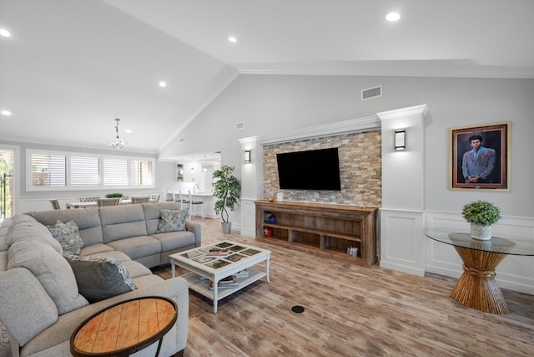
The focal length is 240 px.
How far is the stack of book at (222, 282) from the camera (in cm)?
283.2
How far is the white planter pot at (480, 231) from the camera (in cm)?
269.1
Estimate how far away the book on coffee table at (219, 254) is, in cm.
300.4
